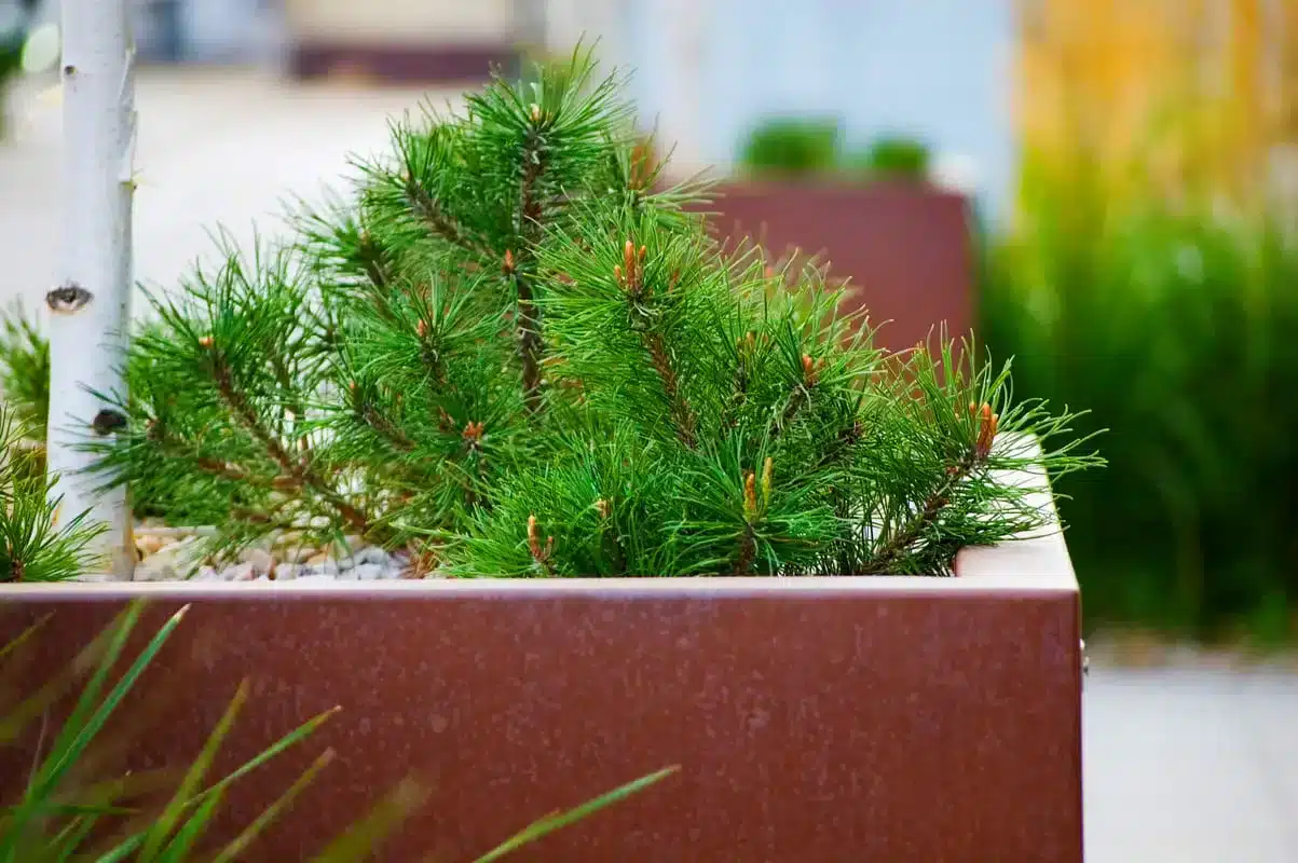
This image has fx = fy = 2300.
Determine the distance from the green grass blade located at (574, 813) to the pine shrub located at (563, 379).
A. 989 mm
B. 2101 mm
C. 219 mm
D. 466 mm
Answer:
D
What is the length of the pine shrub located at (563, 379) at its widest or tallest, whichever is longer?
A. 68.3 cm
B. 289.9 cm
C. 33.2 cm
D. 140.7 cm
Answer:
A
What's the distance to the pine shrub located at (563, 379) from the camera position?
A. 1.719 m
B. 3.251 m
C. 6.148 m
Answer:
A
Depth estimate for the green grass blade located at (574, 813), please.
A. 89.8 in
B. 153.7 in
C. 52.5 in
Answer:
C
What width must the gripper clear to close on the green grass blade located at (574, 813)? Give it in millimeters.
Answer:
8 mm
